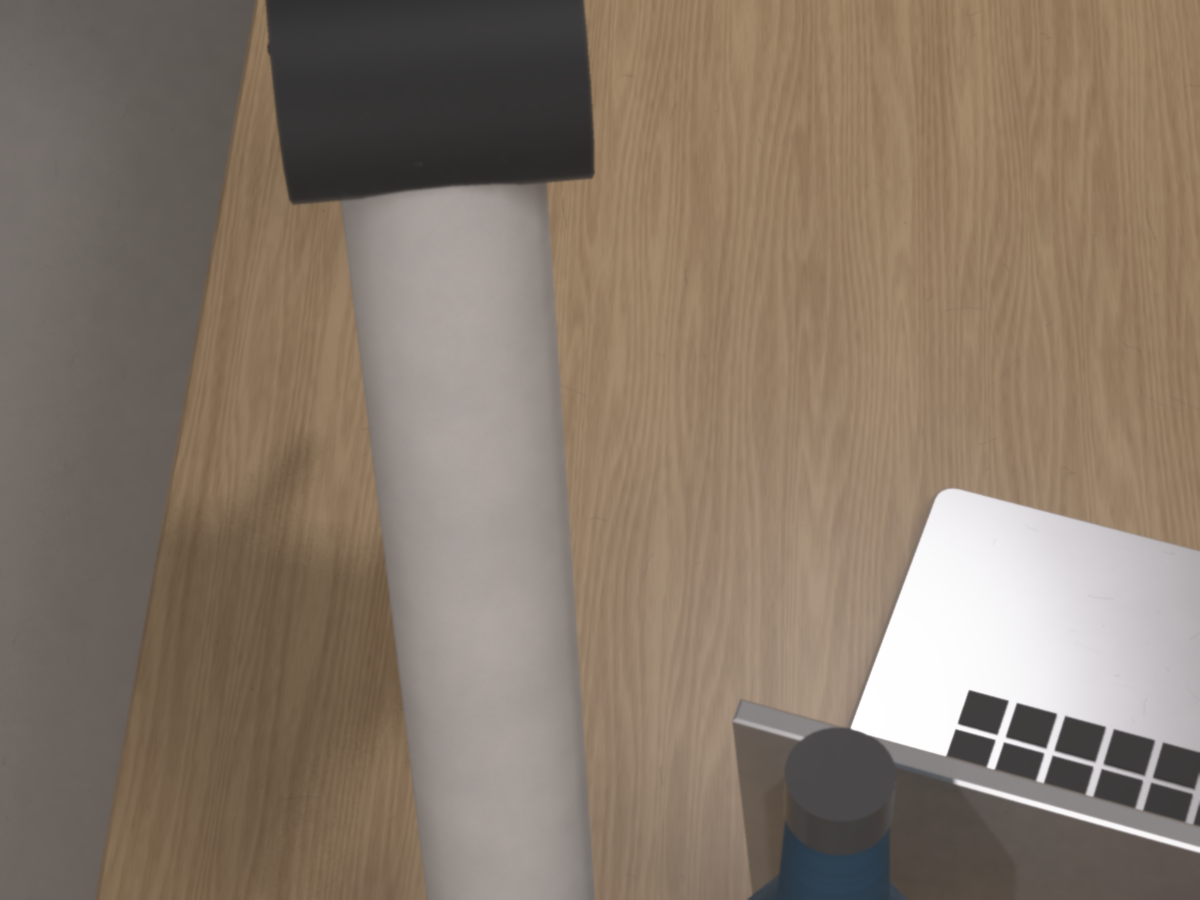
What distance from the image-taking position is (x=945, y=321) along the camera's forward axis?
1340 mm

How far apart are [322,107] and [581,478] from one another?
62.9 centimetres

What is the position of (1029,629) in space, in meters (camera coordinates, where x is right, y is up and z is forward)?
(0.168, -0.070, 1.222)

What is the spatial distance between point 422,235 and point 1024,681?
559mm

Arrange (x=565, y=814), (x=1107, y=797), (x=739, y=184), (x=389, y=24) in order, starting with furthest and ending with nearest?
(x=739, y=184)
(x=1107, y=797)
(x=565, y=814)
(x=389, y=24)

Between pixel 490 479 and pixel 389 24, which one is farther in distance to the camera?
pixel 490 479

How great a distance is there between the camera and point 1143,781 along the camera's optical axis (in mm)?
1177

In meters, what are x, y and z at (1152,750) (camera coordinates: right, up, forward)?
(0.209, -0.114, 1.186)

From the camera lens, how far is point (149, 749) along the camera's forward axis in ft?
3.980

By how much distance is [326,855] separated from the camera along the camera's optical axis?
1.181 m

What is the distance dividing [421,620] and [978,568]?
48.8cm

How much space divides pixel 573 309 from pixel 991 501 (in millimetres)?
207

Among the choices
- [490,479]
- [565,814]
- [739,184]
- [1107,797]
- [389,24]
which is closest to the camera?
[389,24]

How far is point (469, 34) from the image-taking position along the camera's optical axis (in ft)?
2.193

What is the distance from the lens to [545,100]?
67.4 cm

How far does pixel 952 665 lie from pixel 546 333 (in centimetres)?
50.5

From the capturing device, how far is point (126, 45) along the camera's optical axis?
278.0 cm

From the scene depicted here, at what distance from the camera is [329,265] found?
137.0cm

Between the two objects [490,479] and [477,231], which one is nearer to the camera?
[477,231]

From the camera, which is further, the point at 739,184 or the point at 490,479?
the point at 739,184

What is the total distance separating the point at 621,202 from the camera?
1.389m

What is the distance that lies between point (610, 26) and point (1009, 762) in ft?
1.462

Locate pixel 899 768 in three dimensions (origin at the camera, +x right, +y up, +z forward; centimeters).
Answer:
(9.0, -9.6, 94.3)
